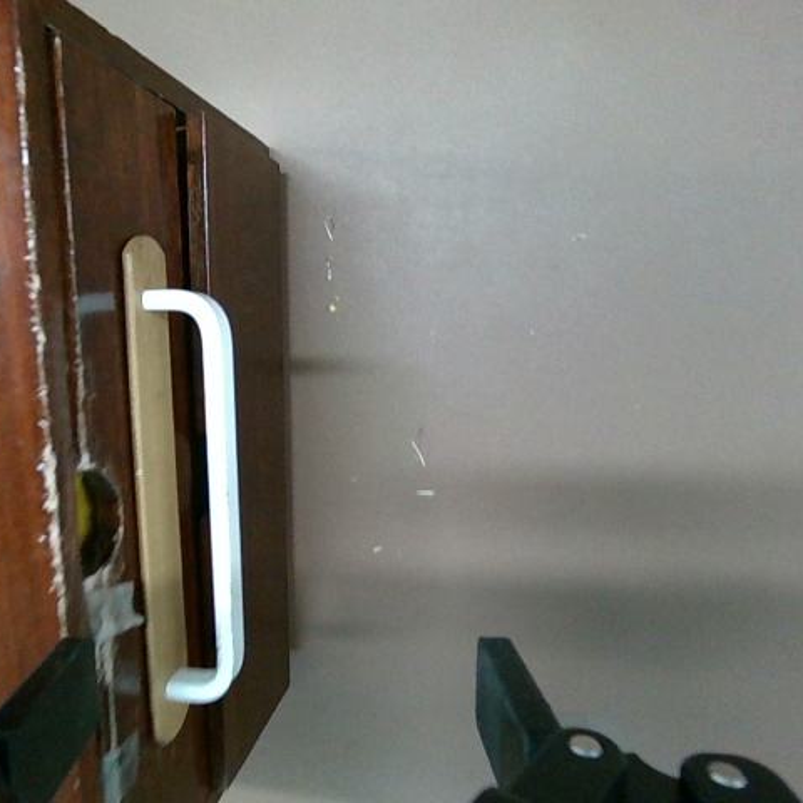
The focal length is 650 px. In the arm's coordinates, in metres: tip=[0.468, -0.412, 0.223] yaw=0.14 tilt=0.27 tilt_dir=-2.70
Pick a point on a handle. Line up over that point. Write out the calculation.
Handle: at (219, 504)
Where the gripper would land: (412, 448)
Gap right in the image ≈ -0.051 m
Gap up in the image ≈ 0.012 m (measured in the arm's xy plane; from this camera angle, the point appears below the landing spot)
Image right, in the arm's axes = (cos(yaw), sin(yaw)) = (cos(0.14), sin(0.14)) = (0.990, 0.140)
Image up, in the arm's axes = (-sin(yaw), cos(yaw)) = (-0.140, 0.990)
Move = gap right × image right + gap up × image up = -0.051 × (0.990, 0.140) + 0.012 × (-0.140, 0.990) = (-0.052, 0.005) m
Goal = tip + move = (0.468, -0.412) + (-0.052, 0.005) = (0.416, -0.407) m
Length of the move = √((-0.052)² + 0.005²) = 0.052 m
Already lined up (within 0.02 m)? 0.052 ≥ 0.02, so no
